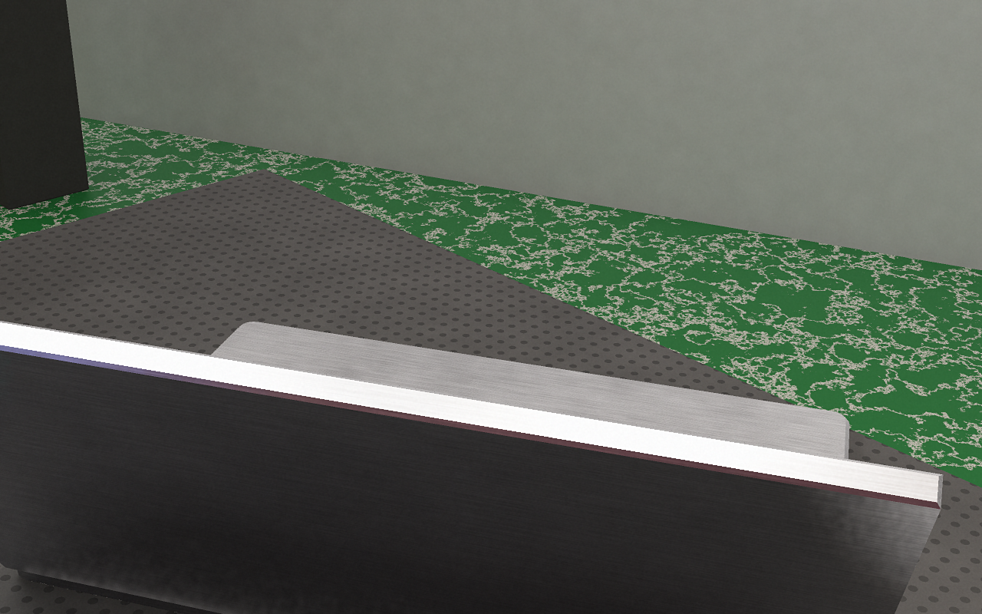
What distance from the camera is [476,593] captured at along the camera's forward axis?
1.251 ft

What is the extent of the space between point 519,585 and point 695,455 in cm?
11.0

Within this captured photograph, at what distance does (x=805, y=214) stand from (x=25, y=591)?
8.184 feet

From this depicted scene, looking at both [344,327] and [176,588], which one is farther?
[344,327]

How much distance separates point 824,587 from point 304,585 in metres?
0.180

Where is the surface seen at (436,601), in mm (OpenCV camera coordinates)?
(-17, 92, 397)

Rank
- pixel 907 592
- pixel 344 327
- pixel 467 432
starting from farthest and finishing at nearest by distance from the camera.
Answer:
pixel 344 327 > pixel 907 592 > pixel 467 432

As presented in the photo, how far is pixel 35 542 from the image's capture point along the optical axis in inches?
17.84

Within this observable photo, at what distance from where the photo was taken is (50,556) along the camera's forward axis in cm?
46.5

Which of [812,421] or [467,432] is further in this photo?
[812,421]

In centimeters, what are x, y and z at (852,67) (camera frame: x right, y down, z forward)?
(75.4, -49.8, 263.9)

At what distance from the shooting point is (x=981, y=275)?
268.7cm

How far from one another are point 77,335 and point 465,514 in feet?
0.352

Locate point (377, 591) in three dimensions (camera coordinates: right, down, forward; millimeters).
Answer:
(-36, 91, 404)

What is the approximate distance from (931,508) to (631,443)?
63mm

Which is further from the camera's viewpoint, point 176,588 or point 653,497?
point 176,588

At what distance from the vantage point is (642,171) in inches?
114.61

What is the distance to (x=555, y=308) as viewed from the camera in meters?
0.728

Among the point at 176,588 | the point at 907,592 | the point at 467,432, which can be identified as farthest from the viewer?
the point at 907,592

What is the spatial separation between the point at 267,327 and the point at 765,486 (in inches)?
17.23

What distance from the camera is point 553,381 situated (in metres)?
0.627

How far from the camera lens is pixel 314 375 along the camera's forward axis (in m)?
0.296

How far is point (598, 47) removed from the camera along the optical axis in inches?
111.45
